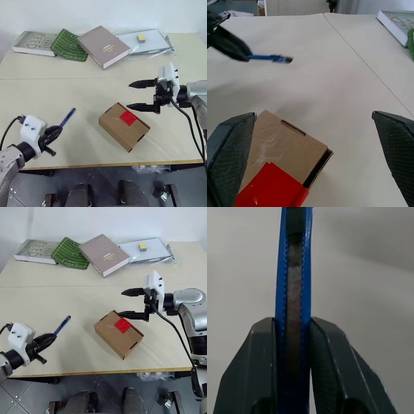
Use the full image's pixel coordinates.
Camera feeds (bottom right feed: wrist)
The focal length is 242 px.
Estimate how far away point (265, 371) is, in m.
0.064
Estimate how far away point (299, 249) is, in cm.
10.5
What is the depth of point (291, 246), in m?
0.107
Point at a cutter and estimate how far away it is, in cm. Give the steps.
Location: (294, 283)
Edge pixels: (275, 300), (310, 301)
Apparent size = √((310 − 275)² + (301 − 300)²) = 35 px
Actual size ≈ 1.4 cm
Depth = focal length × actual size / apparent size = 242 × 1.4 / 35 = 9.7 cm
